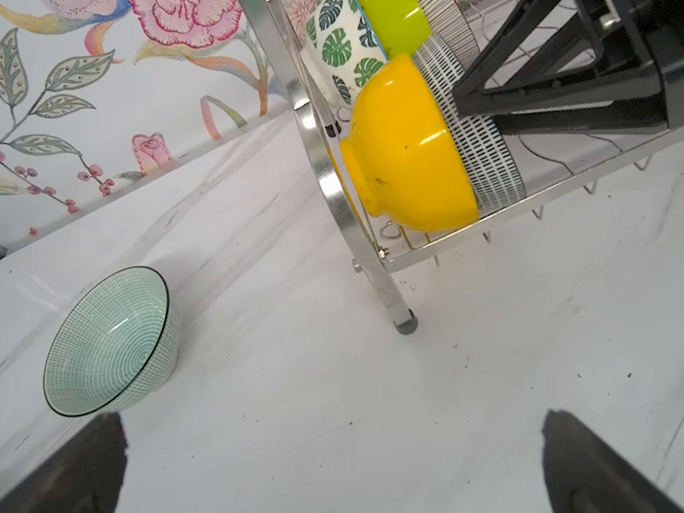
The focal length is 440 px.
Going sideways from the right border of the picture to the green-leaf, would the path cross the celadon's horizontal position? no
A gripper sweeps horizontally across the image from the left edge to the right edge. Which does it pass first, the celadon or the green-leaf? the celadon
